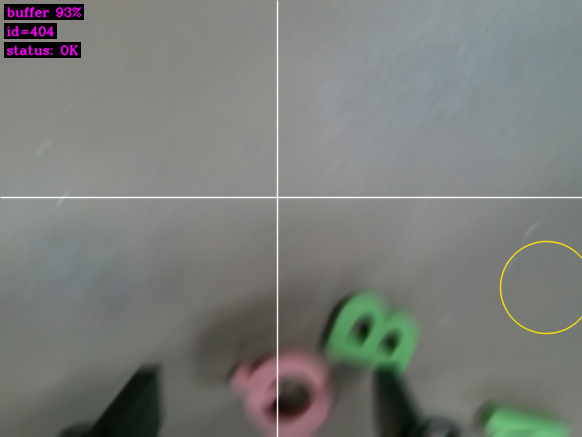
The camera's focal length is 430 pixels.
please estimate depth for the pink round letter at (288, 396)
Roughly 171 millimetres from the viewpoint.
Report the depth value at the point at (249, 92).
The point at (249, 92) sits about 162 millimetres away.
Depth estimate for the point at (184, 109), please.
About 163 millimetres from the camera.
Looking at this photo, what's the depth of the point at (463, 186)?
Maybe 162 millimetres.
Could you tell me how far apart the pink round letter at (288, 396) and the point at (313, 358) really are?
It's about 19 millimetres.
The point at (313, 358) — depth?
Estimated at 170 millimetres.
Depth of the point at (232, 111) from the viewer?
I'd say 162 millimetres.
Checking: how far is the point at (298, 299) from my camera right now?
168 millimetres or so.
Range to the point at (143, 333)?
170 millimetres, roughly.
